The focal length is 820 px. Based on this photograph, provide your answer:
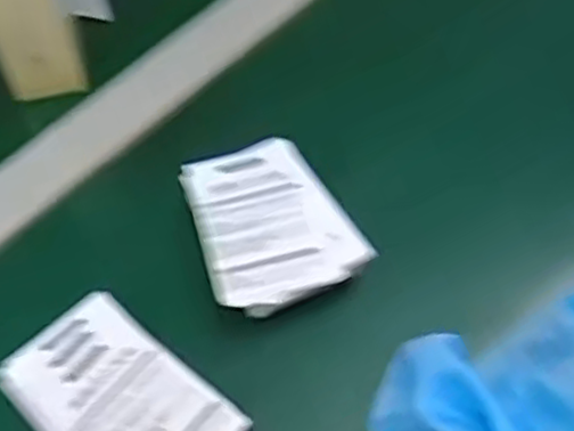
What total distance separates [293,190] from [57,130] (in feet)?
0.638

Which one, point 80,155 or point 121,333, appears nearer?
point 121,333

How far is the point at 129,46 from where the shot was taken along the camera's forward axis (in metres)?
0.559

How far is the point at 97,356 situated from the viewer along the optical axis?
390 millimetres

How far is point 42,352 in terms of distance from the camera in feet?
1.285

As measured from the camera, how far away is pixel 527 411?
30.5cm

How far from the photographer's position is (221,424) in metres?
0.373

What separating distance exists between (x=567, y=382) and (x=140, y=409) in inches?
7.34

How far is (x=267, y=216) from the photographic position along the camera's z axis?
1.388 ft

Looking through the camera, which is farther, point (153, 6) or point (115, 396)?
point (153, 6)

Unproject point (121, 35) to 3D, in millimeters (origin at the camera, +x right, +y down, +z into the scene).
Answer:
(-112, -122, 557)

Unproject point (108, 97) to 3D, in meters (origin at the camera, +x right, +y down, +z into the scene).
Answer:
(-0.119, -0.079, 0.548)

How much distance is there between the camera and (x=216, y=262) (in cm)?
41.0

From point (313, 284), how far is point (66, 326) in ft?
0.404

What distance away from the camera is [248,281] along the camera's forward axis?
40.1cm

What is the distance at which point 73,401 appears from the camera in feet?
1.237

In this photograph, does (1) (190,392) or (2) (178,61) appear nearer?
(1) (190,392)

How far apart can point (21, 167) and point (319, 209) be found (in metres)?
0.215

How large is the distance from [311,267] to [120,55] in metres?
0.238

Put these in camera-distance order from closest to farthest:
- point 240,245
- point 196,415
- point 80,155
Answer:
point 196,415 < point 240,245 < point 80,155

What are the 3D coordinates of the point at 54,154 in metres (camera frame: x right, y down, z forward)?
(-0.151, -0.039, 0.531)

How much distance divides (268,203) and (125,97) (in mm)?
173

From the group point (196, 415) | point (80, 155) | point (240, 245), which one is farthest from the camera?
point (80, 155)
